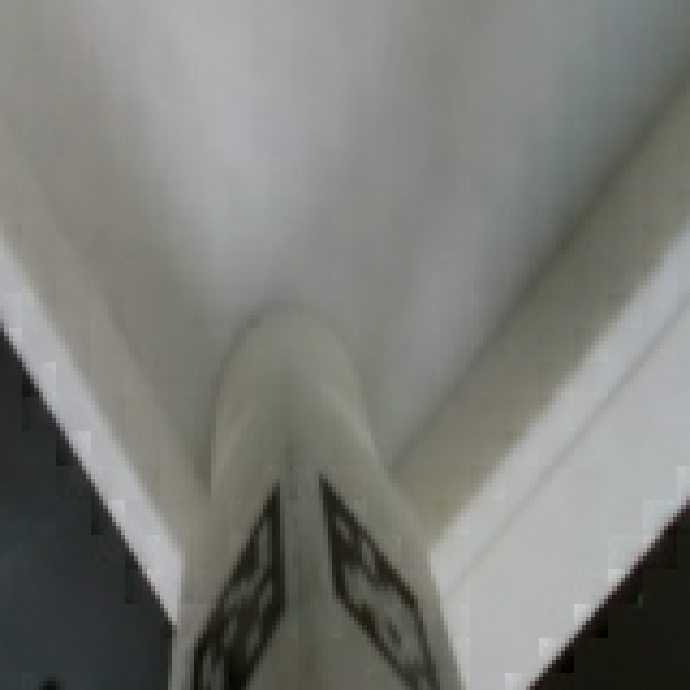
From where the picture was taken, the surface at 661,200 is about 13.5 centimetres away.
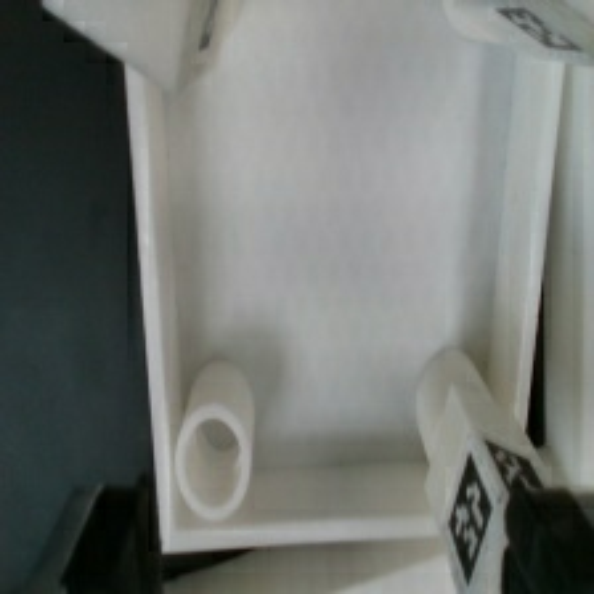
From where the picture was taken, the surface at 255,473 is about 21.2 centimetres away.
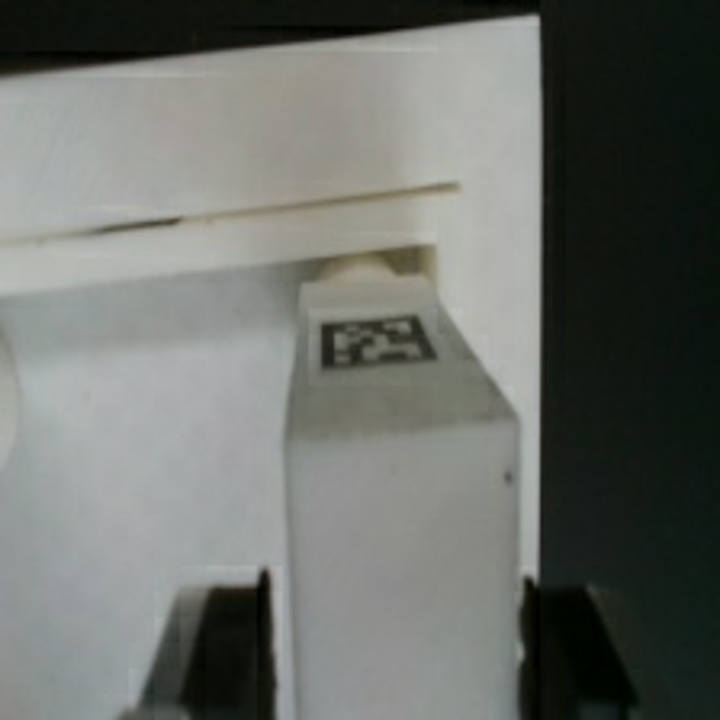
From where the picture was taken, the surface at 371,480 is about 6.5 centimetres away.
